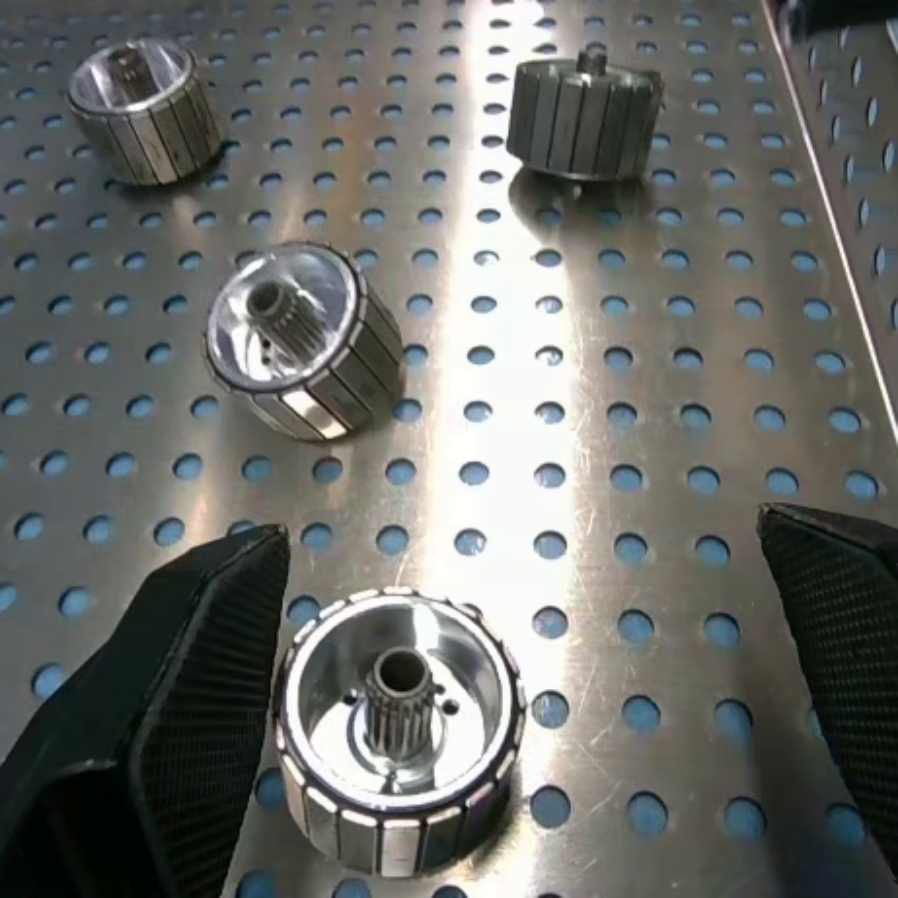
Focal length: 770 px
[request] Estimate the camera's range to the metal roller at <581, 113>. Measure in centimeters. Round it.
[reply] around 18 cm
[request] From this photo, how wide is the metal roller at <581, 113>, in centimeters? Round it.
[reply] around 3 cm
